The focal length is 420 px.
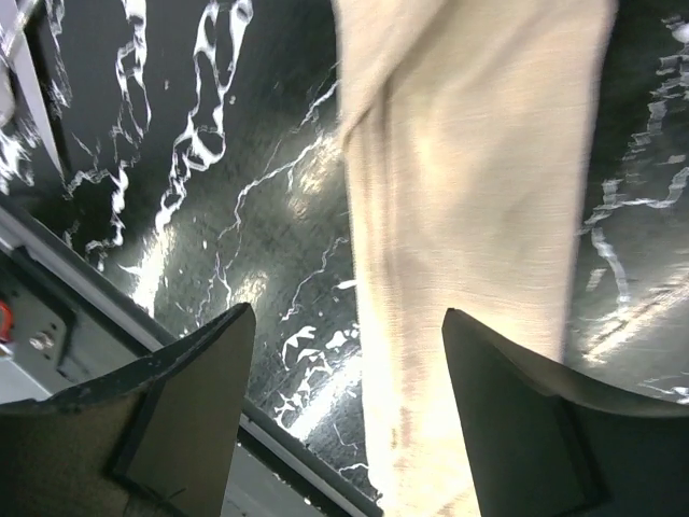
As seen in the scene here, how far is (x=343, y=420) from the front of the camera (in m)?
0.255

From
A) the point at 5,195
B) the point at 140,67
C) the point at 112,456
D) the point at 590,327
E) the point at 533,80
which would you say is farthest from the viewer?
the point at 5,195

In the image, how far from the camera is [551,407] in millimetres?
70

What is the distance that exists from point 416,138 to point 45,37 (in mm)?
213

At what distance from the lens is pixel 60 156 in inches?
10.20

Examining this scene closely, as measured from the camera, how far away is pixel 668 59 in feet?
0.451

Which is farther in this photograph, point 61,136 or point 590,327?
point 61,136

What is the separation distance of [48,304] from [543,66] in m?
0.352

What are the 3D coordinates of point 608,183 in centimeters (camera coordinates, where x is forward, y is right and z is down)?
(15.7, 9.8, -3.0)

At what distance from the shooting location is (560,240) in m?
0.171

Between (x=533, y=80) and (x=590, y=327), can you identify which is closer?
(x=533, y=80)

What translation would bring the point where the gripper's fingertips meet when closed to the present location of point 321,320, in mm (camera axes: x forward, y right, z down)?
(83, -13, 12)

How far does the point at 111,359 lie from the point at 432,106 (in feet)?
0.967

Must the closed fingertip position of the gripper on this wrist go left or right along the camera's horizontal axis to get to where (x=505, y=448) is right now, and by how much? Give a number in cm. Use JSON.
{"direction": "right", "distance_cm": 3.6}

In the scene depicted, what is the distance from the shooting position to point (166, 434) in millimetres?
82

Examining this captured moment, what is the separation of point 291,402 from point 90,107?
8.23 inches

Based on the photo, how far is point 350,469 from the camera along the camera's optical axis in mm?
270

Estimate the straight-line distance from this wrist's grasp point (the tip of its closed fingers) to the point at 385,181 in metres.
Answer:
0.070

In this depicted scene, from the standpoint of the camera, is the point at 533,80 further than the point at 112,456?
Yes

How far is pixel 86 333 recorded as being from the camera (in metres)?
0.319

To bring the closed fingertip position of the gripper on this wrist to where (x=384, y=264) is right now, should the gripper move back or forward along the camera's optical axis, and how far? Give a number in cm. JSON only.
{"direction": "forward", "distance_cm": 5.4}

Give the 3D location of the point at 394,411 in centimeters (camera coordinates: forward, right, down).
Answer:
(23.1, 2.5, 8.2)

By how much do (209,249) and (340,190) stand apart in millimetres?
92

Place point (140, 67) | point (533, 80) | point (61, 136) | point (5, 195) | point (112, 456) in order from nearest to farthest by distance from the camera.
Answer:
point (112, 456)
point (533, 80)
point (140, 67)
point (61, 136)
point (5, 195)

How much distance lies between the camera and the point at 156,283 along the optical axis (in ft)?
0.888

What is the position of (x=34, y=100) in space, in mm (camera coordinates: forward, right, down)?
(249, -187, -97)
